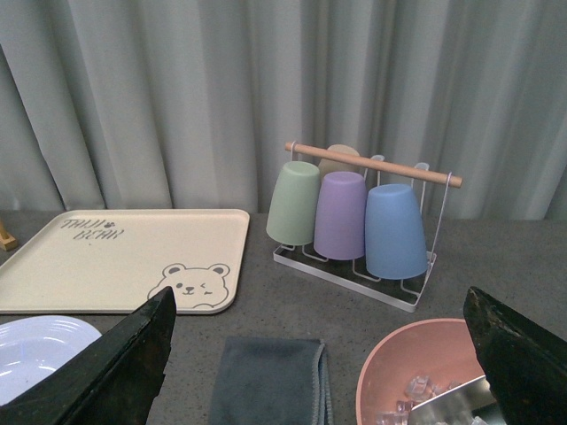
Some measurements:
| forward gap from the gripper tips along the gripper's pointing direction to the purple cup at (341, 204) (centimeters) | 32.7 |
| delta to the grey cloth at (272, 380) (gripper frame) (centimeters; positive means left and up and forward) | (+2.1, -27.2, +16.3) |
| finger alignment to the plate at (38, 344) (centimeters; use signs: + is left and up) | (+29.7, -26.6) |
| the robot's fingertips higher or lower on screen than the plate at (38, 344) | higher |
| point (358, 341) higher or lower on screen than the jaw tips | lower |
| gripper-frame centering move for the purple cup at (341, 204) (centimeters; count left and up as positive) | (-6.5, -14.4) |
